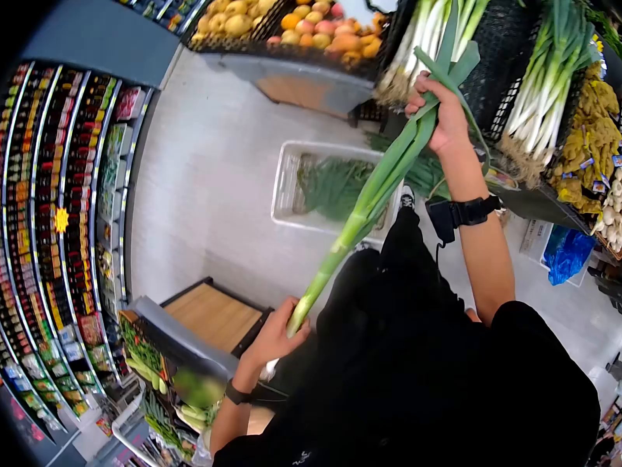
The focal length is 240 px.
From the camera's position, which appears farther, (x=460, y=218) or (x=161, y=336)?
(x=161, y=336)

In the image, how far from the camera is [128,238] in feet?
6.48

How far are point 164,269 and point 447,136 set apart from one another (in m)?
2.26

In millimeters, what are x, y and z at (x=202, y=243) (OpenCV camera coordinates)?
(-858, 73, 1753)

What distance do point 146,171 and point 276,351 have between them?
2.23 metres

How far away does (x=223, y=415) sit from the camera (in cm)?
31.9

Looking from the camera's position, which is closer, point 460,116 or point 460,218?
point 460,116

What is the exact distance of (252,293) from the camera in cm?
157.9

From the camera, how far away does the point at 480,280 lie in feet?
0.95

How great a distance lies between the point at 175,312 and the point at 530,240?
2.56 m

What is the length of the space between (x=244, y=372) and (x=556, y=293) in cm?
252.5

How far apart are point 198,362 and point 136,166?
1942 mm

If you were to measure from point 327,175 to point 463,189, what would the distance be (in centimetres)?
124.0

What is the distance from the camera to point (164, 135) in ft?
5.59

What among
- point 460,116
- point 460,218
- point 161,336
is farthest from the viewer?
point 161,336

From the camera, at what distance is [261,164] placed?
61.13 inches

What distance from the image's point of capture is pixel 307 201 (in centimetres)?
153.6

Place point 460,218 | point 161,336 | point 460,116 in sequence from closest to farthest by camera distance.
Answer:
point 460,116, point 460,218, point 161,336

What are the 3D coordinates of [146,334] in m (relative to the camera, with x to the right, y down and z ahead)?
(-0.862, 0.495, 0.935)

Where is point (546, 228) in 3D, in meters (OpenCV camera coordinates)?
(1.700, -0.065, 1.111)

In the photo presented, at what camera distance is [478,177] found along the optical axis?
271 millimetres

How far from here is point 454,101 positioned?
0.24 meters
